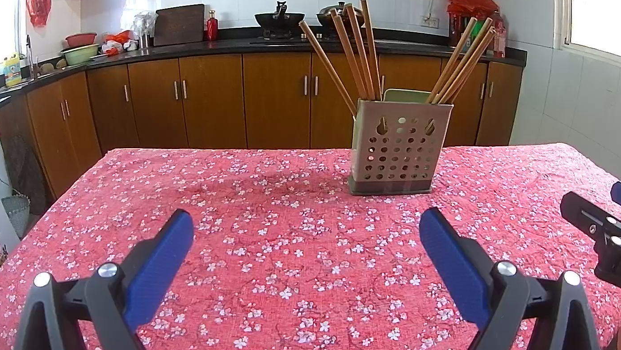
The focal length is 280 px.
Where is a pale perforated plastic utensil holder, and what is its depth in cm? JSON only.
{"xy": [394, 155], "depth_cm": 37.2}
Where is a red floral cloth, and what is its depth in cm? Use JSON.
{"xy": [308, 299], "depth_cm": 22.8}
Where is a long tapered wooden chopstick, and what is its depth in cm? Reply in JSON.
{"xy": [350, 105], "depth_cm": 35.6}
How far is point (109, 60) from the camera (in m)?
1.456
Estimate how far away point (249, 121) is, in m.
1.602
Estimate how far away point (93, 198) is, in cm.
33.6
